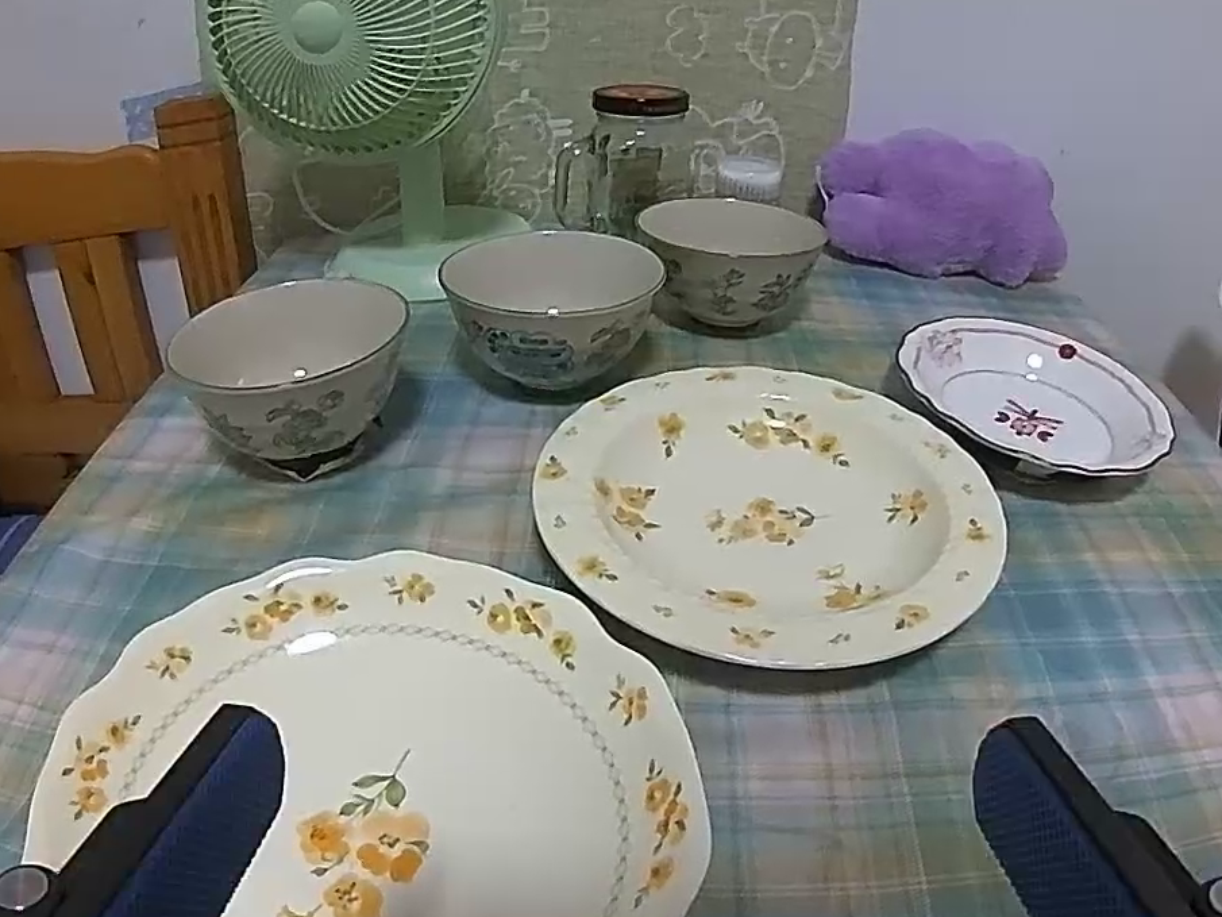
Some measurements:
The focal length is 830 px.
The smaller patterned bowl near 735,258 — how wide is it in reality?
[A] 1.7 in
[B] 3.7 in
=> B
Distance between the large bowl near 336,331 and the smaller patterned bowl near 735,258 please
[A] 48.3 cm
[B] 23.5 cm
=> B
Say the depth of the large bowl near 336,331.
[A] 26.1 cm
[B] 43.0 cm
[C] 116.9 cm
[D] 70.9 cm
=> B
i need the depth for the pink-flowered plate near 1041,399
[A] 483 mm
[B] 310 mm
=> A
